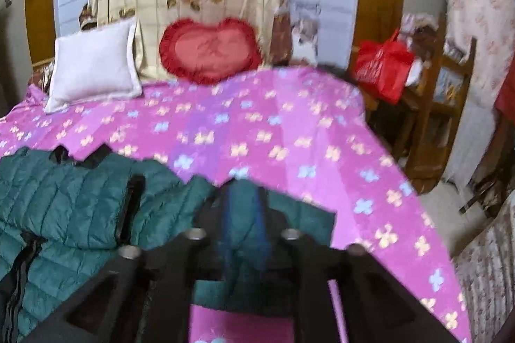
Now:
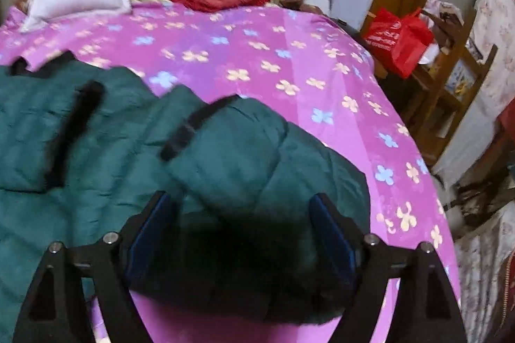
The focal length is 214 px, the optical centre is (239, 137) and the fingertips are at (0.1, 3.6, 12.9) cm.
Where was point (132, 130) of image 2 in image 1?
[172, 208]
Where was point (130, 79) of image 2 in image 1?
[160, 169]
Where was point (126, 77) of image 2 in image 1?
[157, 168]
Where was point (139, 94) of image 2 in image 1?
[169, 180]
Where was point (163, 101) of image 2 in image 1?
[188, 187]
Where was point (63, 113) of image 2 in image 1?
[121, 199]
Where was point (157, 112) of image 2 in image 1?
[185, 195]
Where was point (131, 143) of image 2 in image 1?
[172, 216]
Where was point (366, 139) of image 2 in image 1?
[346, 181]
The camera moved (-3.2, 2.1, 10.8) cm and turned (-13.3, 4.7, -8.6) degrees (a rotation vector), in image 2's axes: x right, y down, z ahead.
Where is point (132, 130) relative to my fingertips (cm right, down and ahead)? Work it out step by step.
Same point in image 1: (172, 208)
Lens distortion: too large to triangulate
Depth by eye ≈ 14.8 cm
Right of the camera ≈ -8.1 cm
Down from the camera ≈ -0.6 cm
From the fingertips = (right, down, depth) - fingertips = (-8.1, -0.6, 14.8) - (0.1, 3.6, 12.9) = (-8.2, -4.2, 1.9) cm
If I closed now, would that point be between the fingertips? no
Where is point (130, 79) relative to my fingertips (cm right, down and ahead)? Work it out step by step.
Same point in image 1: (160, 169)
Lens distortion: too large to triangulate
Depth by eye ≈ 22.1 cm
Right of the camera ≈ -12.7 cm
Down from the camera ≈ -6.8 cm
From the fingertips = (right, down, depth) - fingertips = (-12.7, -6.8, 22.1) - (0.1, 3.6, 12.9) = (-12.8, -10.4, 9.2) cm
If I closed now, would that point be between the fingertips? no
